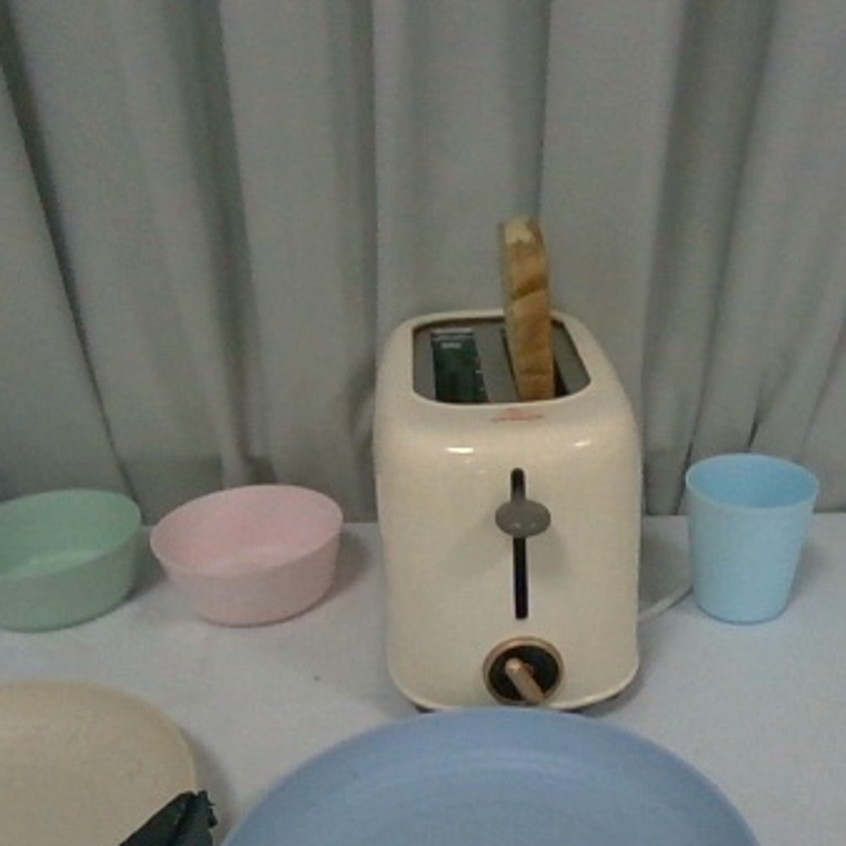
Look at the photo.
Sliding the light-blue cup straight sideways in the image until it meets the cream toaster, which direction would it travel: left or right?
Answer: left
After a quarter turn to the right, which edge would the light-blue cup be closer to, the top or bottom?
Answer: bottom
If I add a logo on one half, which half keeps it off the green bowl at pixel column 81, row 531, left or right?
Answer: right
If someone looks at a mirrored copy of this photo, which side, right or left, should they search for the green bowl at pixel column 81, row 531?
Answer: right
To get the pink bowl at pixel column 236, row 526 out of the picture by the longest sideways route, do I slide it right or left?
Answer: right
